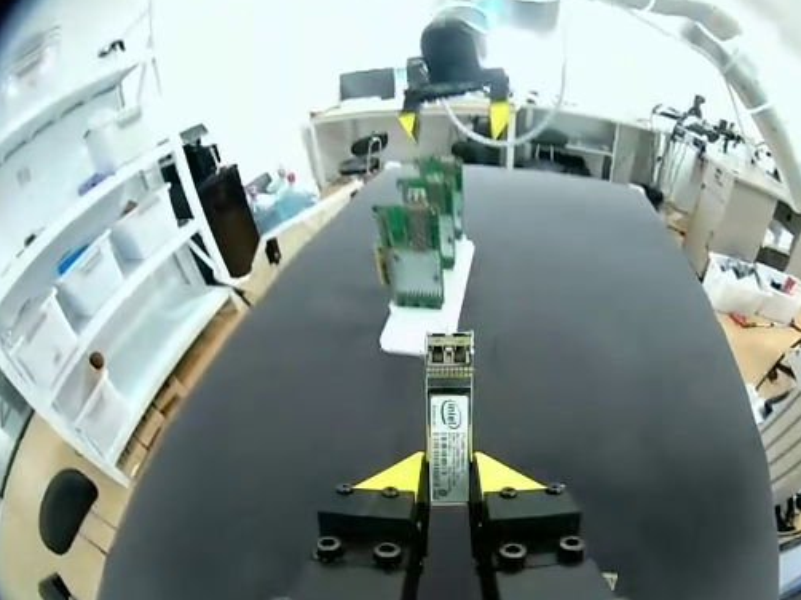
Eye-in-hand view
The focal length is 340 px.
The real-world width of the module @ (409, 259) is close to 0.065 metres.
